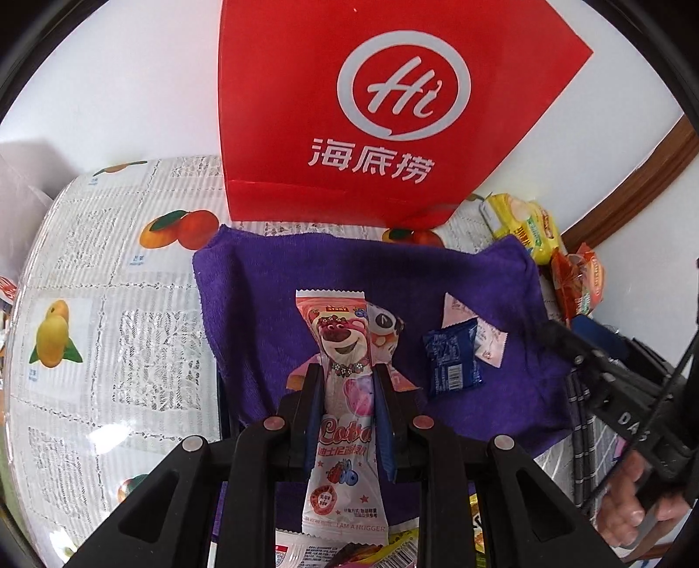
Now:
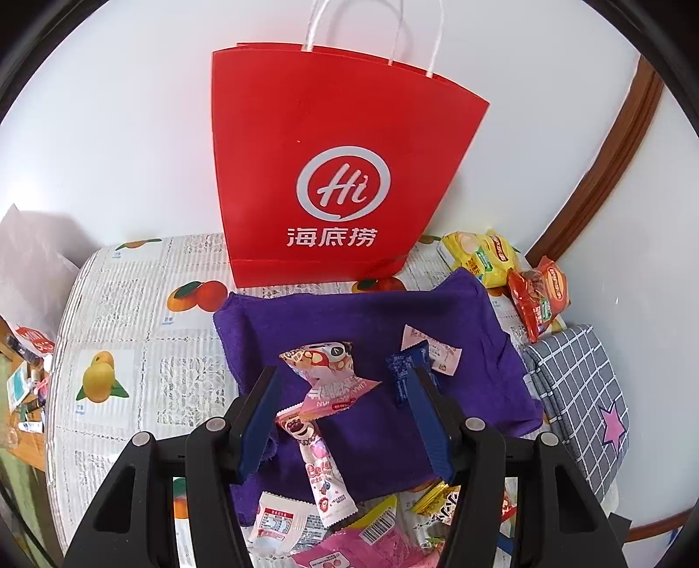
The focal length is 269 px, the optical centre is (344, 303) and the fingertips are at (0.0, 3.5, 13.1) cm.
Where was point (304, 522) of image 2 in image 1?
[301, 555]
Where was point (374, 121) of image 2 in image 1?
[465, 13]
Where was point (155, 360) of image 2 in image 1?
[116, 314]
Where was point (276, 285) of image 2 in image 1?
[284, 221]
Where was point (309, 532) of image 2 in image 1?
[307, 565]
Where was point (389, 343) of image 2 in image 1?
[426, 315]
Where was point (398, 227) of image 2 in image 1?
[461, 164]
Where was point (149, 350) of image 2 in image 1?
[110, 299]
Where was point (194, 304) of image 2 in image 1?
[173, 240]
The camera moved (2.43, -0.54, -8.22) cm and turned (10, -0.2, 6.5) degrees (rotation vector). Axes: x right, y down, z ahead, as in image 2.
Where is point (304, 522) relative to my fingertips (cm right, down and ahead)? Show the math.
Match in image 1: (301, 555)
Lens distortion: too large to triangulate
Estimated depth ~ 15.9 cm
Right of the camera ~ -3.2 cm
Down from the camera ~ 17.5 cm
Offset = (right, down, depth) - fingertips = (-3.2, 17.5, 15.9) - (0.0, 3.5, 13.1) = (-3.2, 14.0, 2.8) cm
Would the fingertips close on that exact spot? no
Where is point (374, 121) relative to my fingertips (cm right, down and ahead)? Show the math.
Match in image 1: (465, 13)
Lens distortion: too large to triangulate
Estimated depth ~ 17.1 cm
Right of the camera ~ 2.4 cm
Down from the camera ~ -14.0 cm
Offset = (right, down, depth) - fingertips = (2.4, -14.0, 17.1) - (0.0, 3.5, 13.1) = (2.4, -17.5, 4.0) cm
Would the fingertips close on that exact spot? no
